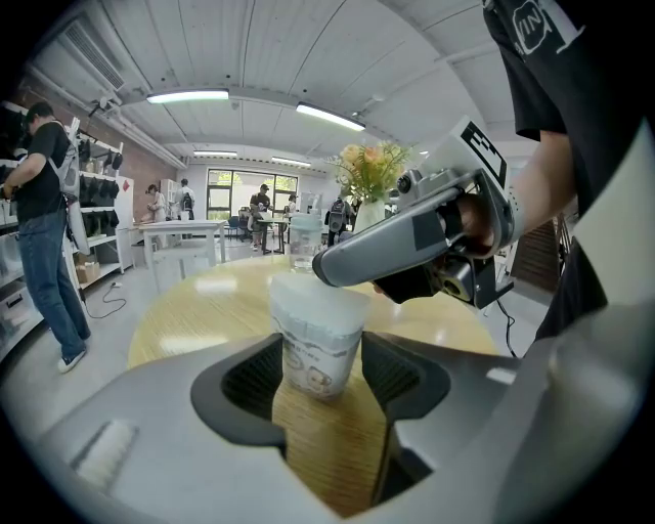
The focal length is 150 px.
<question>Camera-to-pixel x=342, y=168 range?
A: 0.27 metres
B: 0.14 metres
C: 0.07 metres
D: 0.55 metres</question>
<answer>A</answer>
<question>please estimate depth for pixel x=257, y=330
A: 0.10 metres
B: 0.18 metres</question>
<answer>B</answer>
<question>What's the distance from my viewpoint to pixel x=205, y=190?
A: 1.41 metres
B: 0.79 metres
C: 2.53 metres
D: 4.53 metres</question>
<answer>D</answer>
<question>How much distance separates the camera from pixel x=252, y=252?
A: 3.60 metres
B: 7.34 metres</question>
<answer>A</answer>
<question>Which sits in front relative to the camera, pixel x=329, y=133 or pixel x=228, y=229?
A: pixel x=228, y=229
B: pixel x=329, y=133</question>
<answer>B</answer>
